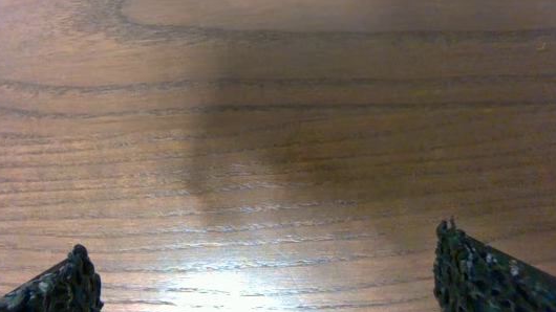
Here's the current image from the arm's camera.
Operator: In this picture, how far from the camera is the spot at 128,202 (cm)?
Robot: approx. 14.9 centimeters
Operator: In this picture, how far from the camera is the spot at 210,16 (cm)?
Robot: approx. 15.0 centimeters
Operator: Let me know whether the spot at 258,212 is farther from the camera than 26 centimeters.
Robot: nope
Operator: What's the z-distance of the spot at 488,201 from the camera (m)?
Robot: approx. 0.141 meters
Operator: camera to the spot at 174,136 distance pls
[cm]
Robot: approx. 14.9 centimeters
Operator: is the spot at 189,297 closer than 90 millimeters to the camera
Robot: nope
